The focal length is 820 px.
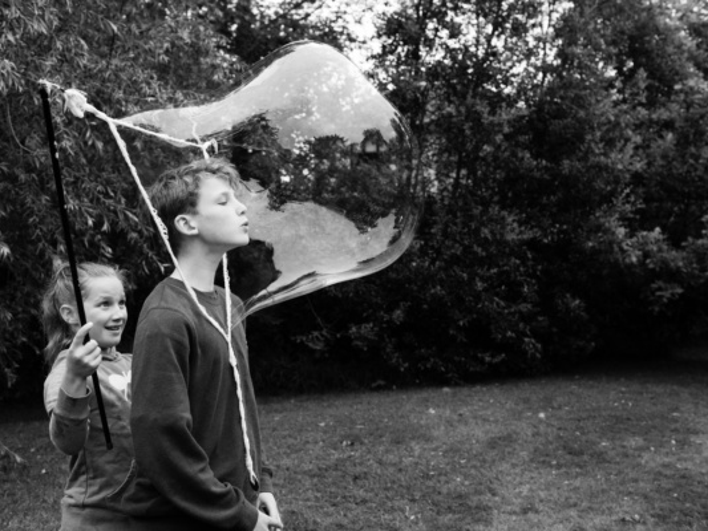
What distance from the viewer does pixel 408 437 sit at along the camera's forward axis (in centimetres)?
694

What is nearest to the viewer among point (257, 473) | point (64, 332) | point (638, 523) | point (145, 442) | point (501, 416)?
point (145, 442)

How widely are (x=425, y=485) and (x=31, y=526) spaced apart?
8.51 feet

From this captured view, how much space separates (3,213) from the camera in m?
4.80

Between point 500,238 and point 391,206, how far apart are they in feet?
20.9

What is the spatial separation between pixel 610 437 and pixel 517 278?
8.88ft

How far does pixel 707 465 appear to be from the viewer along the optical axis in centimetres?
615

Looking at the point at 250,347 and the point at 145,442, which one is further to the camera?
the point at 250,347

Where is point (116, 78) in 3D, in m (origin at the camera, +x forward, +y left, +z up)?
(5.45, 1.58, 1.24)

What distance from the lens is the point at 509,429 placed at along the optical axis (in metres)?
7.19

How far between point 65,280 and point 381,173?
1.11m

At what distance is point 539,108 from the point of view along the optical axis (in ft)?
30.6

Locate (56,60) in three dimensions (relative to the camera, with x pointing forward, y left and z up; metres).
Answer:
(4.82, 1.75, 1.20)

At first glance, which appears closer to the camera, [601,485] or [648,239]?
[601,485]

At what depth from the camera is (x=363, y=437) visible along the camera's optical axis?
6988 mm

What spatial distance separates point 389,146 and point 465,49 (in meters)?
6.81

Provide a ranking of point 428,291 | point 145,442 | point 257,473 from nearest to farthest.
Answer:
point 145,442 < point 257,473 < point 428,291

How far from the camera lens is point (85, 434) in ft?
6.72

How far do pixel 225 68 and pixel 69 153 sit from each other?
255 cm

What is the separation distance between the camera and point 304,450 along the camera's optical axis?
6633mm

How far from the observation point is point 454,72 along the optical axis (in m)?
9.26

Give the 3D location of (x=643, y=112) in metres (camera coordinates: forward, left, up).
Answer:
(9.29, -3.28, 1.74)

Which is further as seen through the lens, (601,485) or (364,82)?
(601,485)
